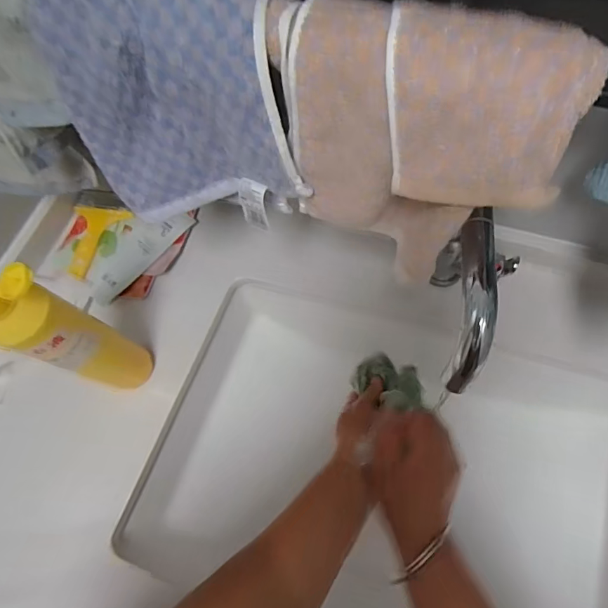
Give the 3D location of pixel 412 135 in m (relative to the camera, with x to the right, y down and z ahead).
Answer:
(0.065, -0.100, 0.260)

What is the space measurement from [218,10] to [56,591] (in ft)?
2.398

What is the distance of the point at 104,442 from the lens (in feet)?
2.280

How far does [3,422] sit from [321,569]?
455 mm

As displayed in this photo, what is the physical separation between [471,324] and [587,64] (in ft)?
0.522

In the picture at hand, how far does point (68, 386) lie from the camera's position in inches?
25.86

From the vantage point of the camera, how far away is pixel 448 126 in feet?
0.810

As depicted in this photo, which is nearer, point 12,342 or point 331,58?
point 331,58

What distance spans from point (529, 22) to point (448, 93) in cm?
5.1

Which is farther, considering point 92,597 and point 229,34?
point 92,597

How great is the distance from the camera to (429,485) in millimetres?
381

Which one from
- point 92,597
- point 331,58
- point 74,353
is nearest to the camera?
point 331,58

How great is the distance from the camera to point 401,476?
38.7cm

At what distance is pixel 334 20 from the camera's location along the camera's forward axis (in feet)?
0.811

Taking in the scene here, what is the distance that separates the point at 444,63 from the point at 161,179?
0.811 ft

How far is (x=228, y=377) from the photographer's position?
63.9 cm

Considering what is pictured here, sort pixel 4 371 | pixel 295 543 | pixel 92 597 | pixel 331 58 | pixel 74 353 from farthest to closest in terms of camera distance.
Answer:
pixel 92 597
pixel 4 371
pixel 74 353
pixel 295 543
pixel 331 58

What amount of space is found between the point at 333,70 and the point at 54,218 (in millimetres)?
542

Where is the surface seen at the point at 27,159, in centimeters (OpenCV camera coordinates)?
(-24.0, -12.8, 42.2)

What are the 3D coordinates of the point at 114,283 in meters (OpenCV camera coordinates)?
(-0.243, -0.028, 0.619)

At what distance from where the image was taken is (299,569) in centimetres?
34.6

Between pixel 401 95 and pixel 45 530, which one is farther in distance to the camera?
pixel 45 530

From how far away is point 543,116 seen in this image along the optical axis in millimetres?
219
